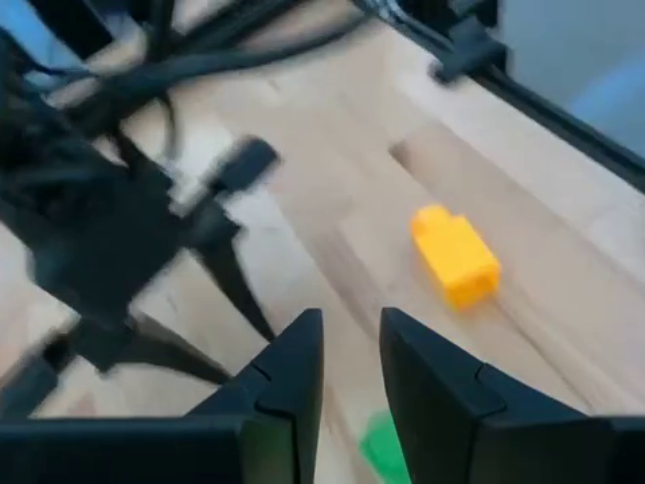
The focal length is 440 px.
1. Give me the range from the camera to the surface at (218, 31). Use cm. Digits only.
48.1
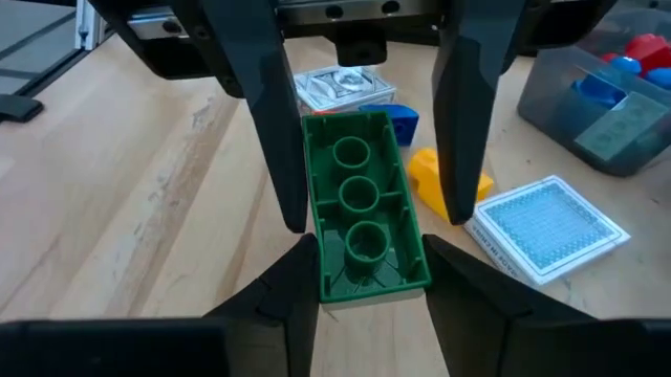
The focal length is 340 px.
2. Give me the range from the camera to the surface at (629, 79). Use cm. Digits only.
26.4
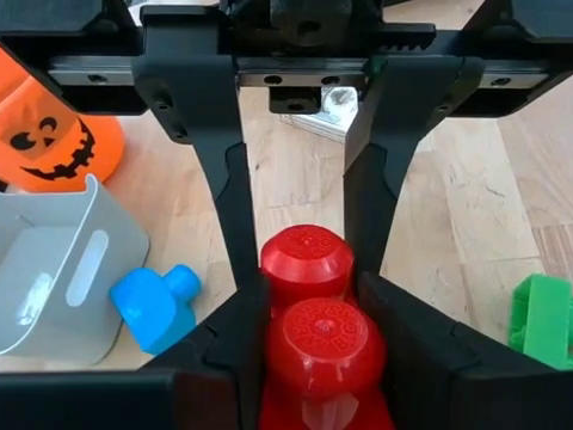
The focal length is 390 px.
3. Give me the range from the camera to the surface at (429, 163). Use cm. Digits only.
30.4
